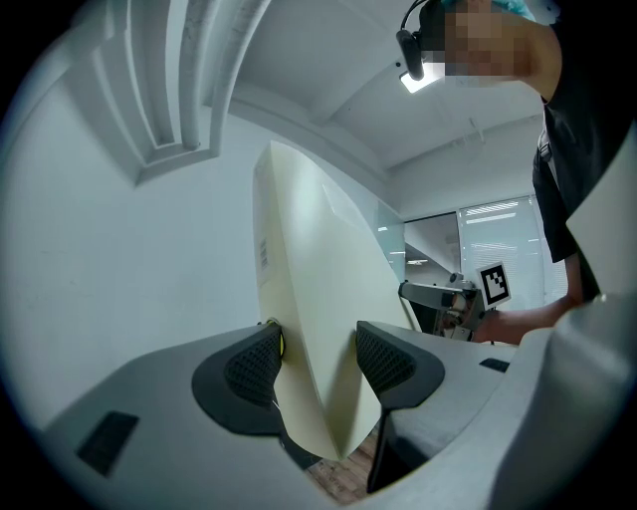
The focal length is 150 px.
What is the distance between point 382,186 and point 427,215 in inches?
38.79

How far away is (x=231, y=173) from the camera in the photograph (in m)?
1.076

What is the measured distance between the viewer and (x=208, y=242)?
94.3 centimetres

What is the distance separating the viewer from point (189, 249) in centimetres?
86.1

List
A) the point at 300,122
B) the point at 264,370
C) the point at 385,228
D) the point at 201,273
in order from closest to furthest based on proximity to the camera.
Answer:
the point at 264,370 → the point at 201,273 → the point at 300,122 → the point at 385,228

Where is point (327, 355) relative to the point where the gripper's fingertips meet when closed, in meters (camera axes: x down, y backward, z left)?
(0.010, 0.029, 0.002)

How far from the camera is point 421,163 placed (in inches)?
85.83

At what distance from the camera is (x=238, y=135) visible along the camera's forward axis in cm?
112.0

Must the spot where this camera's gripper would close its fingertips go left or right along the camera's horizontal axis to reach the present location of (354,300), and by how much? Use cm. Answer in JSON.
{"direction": "right", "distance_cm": 2.0}

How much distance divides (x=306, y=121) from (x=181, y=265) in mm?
2337

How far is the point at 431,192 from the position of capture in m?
1.998

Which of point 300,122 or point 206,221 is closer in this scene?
point 206,221

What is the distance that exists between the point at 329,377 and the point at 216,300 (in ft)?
3.750

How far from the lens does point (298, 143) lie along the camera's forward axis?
5.050 feet

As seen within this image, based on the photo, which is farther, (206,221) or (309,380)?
(206,221)

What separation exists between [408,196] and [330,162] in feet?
5.020

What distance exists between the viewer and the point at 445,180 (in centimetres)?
180.5

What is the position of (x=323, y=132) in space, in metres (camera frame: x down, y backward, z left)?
(-1.790, -1.928, -0.077)

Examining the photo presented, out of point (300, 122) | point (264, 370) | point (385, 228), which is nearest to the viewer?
point (264, 370)

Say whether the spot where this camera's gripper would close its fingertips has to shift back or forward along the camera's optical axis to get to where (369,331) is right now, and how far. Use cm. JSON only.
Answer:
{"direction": "back", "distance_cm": 3.2}

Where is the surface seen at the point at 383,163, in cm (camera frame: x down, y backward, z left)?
(-174.5, -261.7, -129.1)

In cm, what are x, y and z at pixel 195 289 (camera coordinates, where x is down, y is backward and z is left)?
(26.2, -84.6, 84.5)

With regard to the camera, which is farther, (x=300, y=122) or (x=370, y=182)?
(x=370, y=182)

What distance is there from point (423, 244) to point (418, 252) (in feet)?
0.930

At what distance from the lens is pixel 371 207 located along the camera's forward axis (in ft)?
7.003

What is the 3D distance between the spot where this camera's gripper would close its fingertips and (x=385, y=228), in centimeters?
244.7

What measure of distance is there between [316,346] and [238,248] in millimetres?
1158
